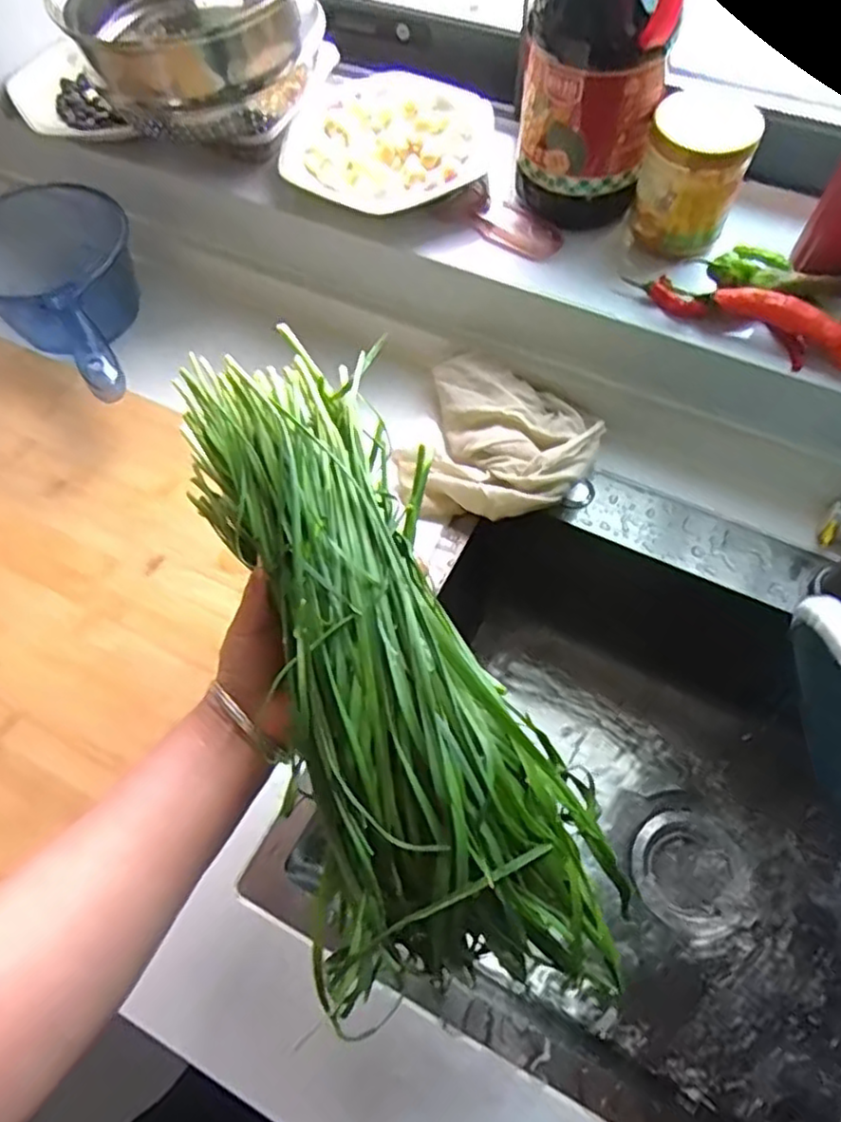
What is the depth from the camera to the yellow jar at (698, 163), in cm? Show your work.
Edge pixels: (722, 92), (656, 256)
True size parallel to the image plane ≈ 14.7 cm
Size in the image = √((722 − 656)² + (256 − 92)²) = 177 px
Focal length ≈ 690 px
Depth = focal length × true size / size in the image = 690 × 14.7 / 177 = 57.3 cm
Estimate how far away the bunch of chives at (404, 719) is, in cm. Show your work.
Edge pixels: (287, 327), (453, 973)
True size parallel to the image plane ≈ 34.2 cm
Size in the image = √((453 − 287)² + (973 − 327)²) = 667 px
Depth = focal length × true size / size in the image = 690 × 34.2 / 667 = 35.4 cm
